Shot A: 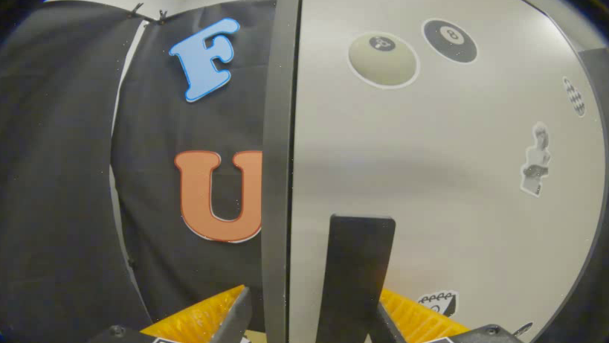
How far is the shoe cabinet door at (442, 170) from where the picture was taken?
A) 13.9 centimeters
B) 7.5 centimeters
A

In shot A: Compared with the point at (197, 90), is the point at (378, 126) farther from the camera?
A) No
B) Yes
A

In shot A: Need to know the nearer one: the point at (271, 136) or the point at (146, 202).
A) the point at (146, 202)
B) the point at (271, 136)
B

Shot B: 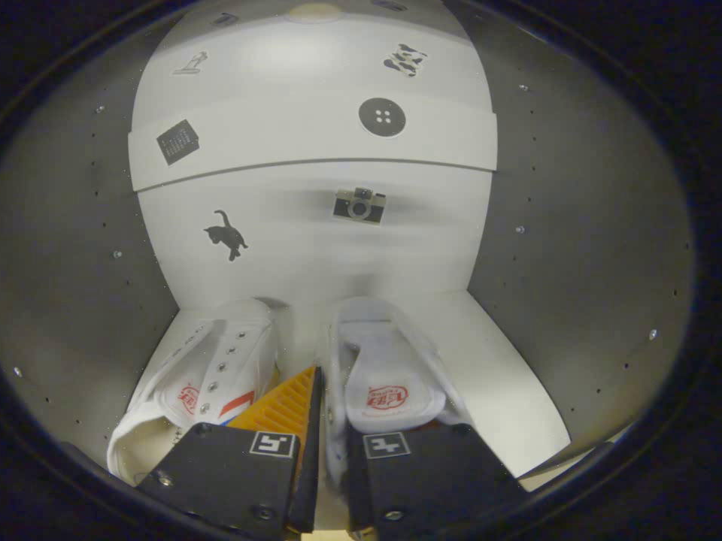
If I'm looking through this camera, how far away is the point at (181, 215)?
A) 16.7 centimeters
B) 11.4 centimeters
A

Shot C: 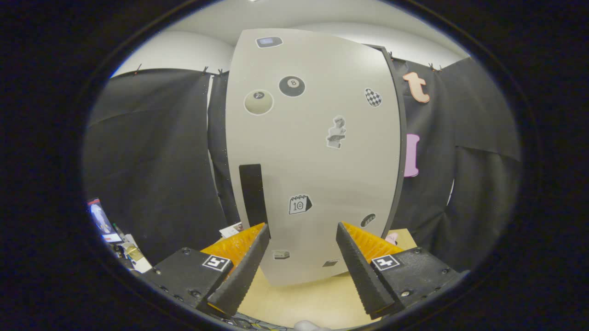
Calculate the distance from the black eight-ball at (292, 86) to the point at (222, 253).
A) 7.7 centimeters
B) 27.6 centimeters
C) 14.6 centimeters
B

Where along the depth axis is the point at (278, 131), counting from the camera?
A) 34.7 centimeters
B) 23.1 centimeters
B

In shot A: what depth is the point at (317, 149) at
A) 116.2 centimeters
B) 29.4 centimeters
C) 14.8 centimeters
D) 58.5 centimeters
C

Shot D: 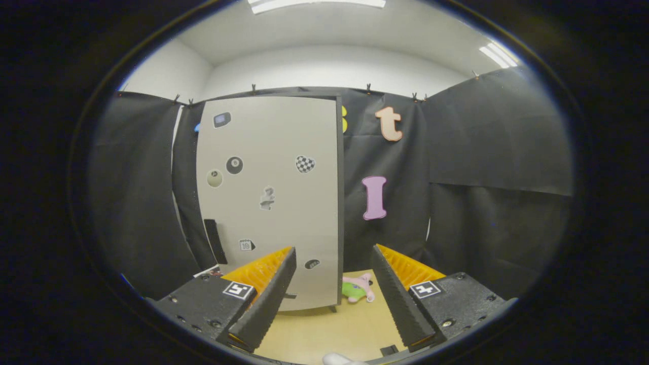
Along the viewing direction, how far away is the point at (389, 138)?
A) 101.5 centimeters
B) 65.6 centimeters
A

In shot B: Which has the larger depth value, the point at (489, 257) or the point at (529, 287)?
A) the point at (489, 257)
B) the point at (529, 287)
A

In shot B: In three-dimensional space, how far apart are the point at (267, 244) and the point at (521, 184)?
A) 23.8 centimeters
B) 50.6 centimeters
A

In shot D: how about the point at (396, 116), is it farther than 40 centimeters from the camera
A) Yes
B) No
A

